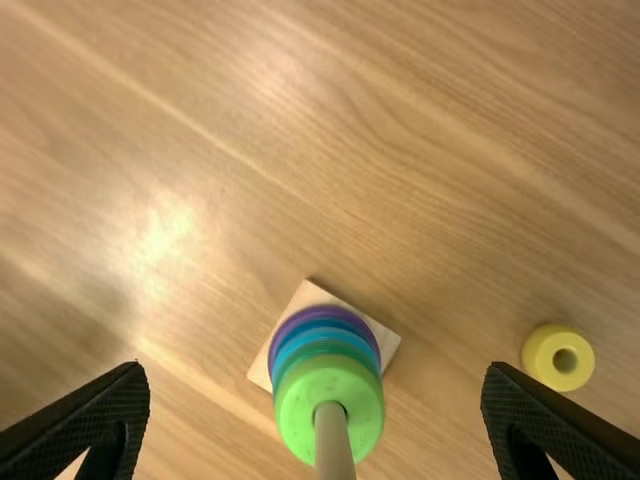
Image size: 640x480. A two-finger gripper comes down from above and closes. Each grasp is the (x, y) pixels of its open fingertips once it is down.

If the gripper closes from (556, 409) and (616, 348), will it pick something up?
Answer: No

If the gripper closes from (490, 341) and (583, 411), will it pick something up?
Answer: No

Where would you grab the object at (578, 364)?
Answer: [[535, 390], [571, 312]]

